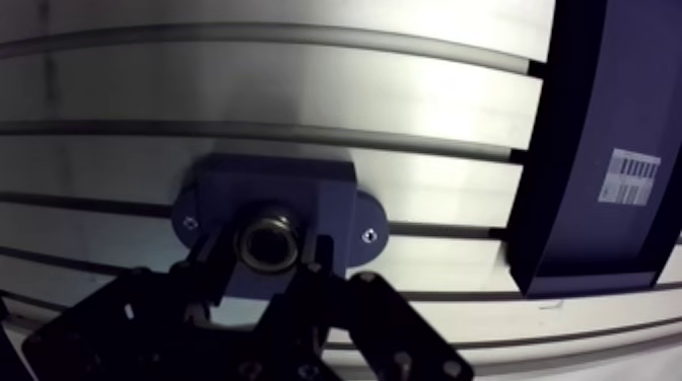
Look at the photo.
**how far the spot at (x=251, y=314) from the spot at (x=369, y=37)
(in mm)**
Around 180 millimeters, point to point.

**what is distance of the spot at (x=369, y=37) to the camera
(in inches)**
6.9 inches from the camera.

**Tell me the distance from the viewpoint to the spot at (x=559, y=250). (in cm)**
22.1 centimeters or so.

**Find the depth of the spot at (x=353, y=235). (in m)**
Around 0.206 meters.

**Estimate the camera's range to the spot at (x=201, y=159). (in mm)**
About 195 millimeters from the camera.

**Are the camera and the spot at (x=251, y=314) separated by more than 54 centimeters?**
no

